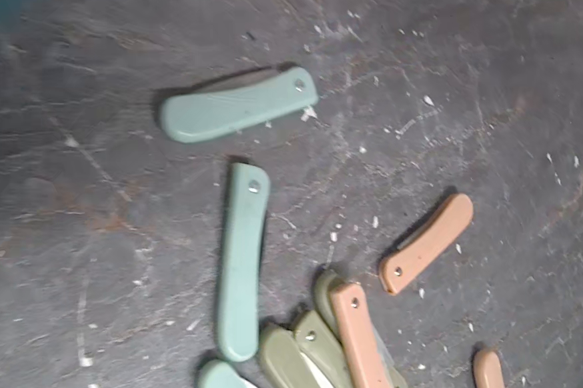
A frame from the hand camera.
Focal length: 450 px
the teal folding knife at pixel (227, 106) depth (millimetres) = 235
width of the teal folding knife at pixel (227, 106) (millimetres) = 27
